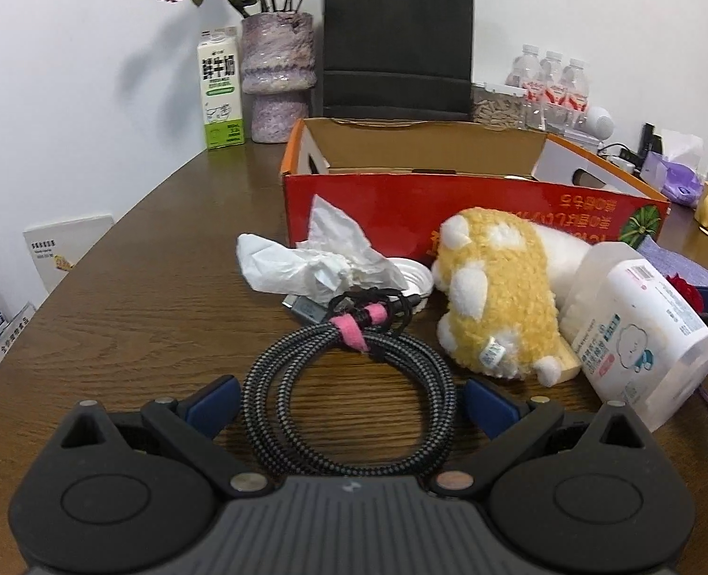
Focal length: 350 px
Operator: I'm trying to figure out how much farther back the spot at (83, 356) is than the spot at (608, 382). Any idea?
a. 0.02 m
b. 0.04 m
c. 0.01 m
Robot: b
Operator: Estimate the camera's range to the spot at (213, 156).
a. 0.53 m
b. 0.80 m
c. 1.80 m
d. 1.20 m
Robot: a
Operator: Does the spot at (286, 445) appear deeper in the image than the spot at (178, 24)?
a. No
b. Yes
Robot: a
